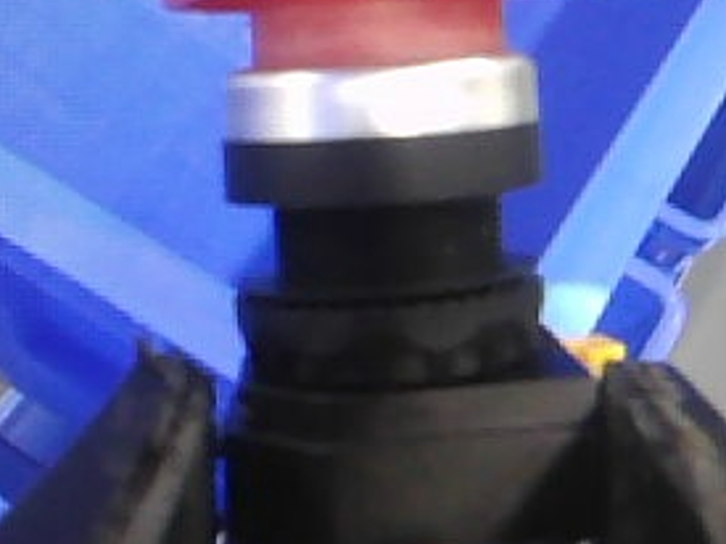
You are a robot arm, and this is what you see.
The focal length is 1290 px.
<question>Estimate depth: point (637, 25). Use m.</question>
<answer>The camera is 0.494 metres from point (637, 25).</answer>
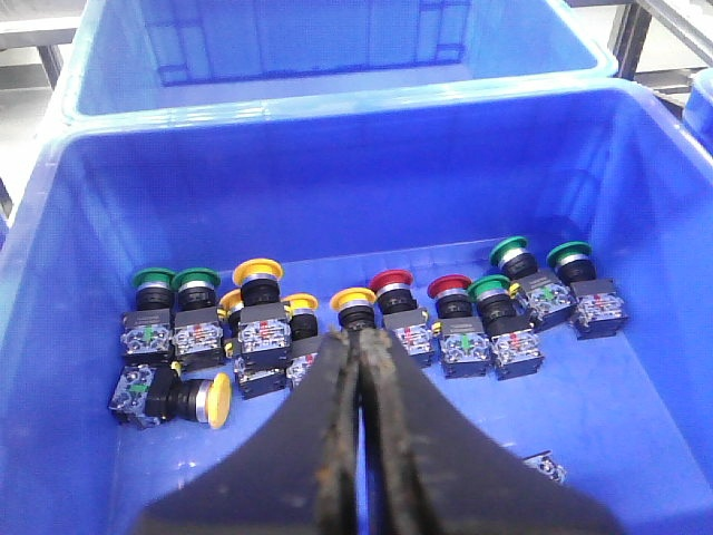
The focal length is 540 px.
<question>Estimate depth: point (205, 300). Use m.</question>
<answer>The camera is 0.432 metres from point (205, 300).</answer>
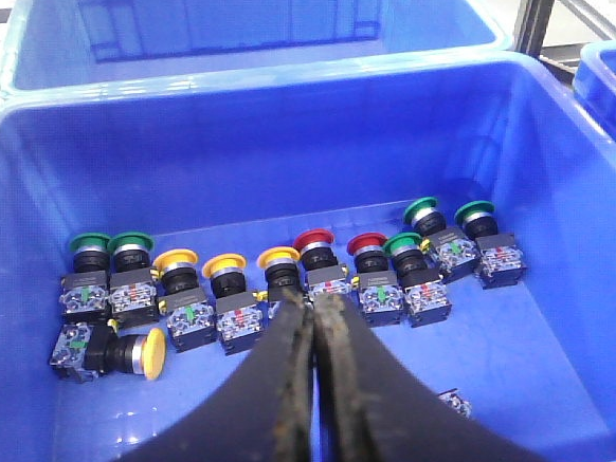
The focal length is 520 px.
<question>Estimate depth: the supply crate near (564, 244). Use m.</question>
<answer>The camera is 0.406 metres from the supply crate near (564, 244).</answer>
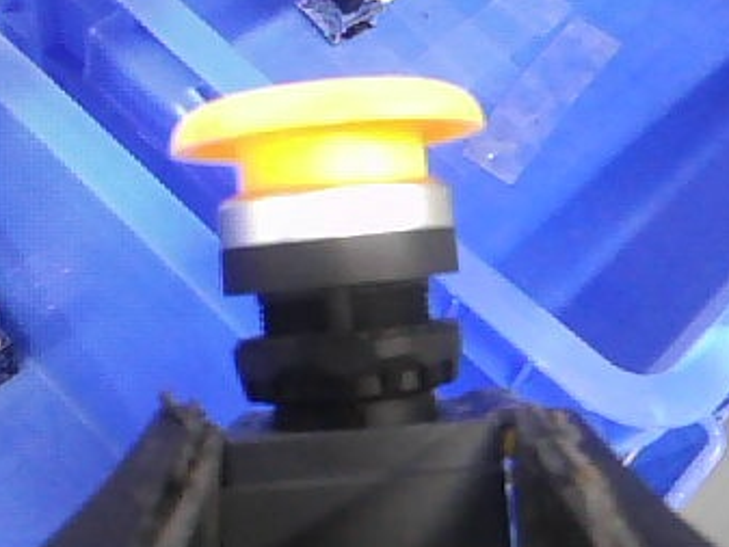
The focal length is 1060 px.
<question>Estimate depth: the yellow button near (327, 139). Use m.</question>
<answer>The camera is 0.103 metres from the yellow button near (327, 139).</answer>
